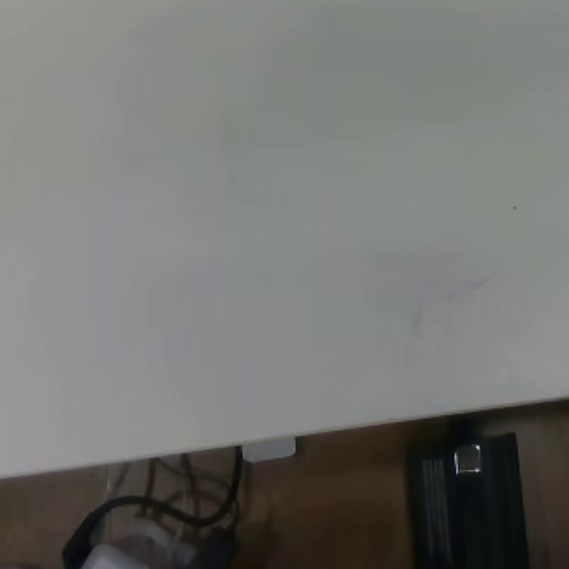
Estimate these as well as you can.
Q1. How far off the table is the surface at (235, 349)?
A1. 0.0 centimeters

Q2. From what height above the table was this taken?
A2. 40.4 centimeters

